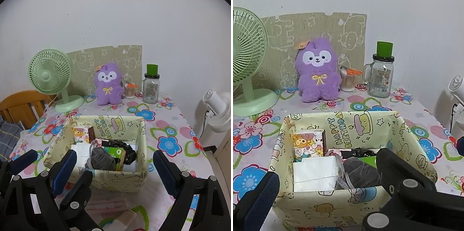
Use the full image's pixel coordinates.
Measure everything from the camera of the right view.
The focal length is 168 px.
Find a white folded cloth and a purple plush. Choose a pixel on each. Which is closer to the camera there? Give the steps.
White folded cloth: pixel (315, 173), depth ≈ 23.1 cm
Purple plush: pixel (318, 74), depth ≈ 48.9 cm
Comparison: 23.1 < 48.9
Closer to the camera: white folded cloth
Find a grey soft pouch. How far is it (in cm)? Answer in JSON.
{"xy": [360, 175], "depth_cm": 19.6}
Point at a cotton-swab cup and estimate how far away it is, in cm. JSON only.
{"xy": [348, 78], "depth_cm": 55.6}
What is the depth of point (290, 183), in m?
0.218
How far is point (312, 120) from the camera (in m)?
0.273
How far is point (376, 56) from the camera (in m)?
0.488
